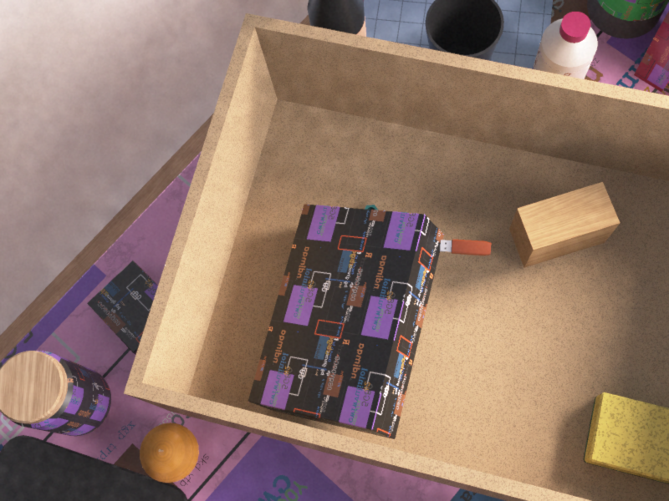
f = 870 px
| pixel <368, 22> camera distance | 107.1 cm. |
| d(the bottle at pixel <567, 47>, the block at pixel <564, 225>) | 19.1 cm. |
| lens-to-block at pixel <564, 225> distance | 90.5 cm. |
